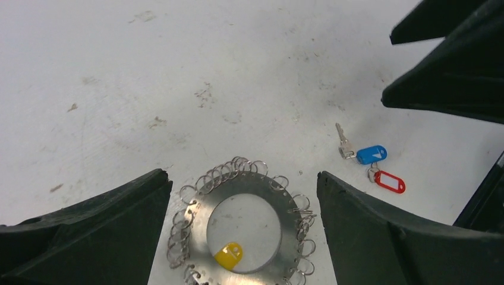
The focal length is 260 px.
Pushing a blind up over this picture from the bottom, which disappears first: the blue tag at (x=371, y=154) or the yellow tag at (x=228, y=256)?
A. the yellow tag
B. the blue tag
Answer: A.
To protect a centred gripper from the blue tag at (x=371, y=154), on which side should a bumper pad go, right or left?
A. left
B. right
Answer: B.
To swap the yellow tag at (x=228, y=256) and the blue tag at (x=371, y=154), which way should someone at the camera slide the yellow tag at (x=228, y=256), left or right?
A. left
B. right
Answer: B.
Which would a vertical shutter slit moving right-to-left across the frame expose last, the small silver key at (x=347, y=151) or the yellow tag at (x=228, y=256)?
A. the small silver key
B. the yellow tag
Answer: B.
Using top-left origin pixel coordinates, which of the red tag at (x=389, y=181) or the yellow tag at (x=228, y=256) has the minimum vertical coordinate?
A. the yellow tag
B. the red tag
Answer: B.
